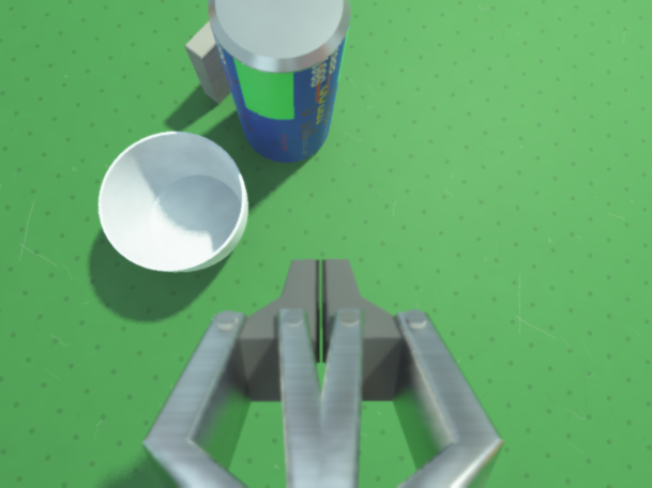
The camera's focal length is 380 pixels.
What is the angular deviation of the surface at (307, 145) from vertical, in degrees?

0 deg

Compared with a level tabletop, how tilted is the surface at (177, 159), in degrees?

81 deg

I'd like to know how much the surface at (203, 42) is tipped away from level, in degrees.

0 deg

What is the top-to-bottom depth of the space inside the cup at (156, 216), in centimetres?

5.4 centimeters

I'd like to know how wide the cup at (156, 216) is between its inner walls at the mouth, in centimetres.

7.9 centimeters

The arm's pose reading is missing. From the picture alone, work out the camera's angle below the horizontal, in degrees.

80 deg

